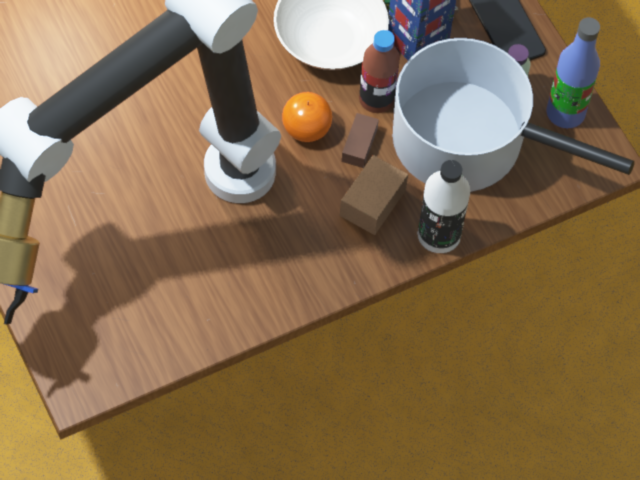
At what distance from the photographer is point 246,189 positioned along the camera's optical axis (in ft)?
9.773

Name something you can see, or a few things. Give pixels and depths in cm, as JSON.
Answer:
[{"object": "bowl", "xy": [329, 30], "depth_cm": 315.2}]

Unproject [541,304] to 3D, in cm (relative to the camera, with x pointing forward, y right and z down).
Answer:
(375.8, 40.8, 11.9)

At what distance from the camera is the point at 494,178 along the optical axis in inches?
119.01

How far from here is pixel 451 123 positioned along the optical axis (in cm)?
308.1

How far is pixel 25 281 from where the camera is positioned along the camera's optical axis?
8.901ft

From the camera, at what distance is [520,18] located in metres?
3.170

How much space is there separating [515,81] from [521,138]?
100 mm

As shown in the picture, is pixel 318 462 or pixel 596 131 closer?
pixel 596 131

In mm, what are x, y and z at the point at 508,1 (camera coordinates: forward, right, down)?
(3185, 294, -372)

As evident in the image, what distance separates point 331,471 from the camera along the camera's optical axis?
358.9cm

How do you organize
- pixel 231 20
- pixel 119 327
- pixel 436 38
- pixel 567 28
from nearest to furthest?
pixel 231 20 < pixel 119 327 < pixel 436 38 < pixel 567 28

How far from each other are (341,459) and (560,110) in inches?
33.87

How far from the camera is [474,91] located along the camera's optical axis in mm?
3109

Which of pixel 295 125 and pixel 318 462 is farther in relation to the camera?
pixel 318 462

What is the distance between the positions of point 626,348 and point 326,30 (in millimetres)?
949

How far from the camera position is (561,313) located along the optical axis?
3.751m

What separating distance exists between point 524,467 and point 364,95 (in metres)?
0.875
